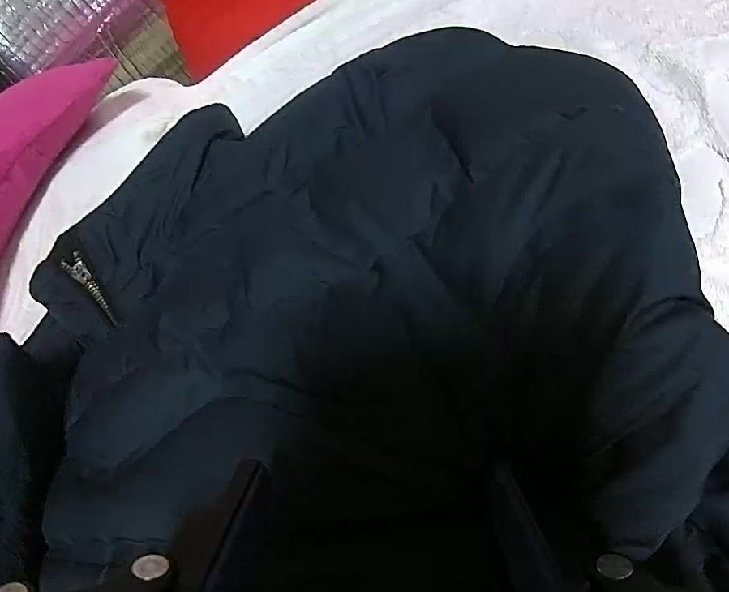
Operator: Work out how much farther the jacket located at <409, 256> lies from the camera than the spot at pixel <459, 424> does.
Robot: ~2.7cm
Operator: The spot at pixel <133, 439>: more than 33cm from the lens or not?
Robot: no
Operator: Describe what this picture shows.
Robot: A dark, puffy garment with a metal zipper lies on a white, fuzzy surface, with something bright pink and something red near the top left and two dark gripper fingers at the bottom.
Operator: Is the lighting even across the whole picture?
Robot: No, the lower middle is in deep shadow while the upper edges are much brighter.
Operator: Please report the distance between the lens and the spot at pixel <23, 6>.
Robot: ~65.6cm
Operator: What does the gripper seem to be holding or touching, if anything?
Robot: Possibly the dark fabric, but it's too shadowed to be sure
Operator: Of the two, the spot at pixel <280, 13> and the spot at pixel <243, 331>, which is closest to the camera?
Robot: the spot at pixel <243, 331>
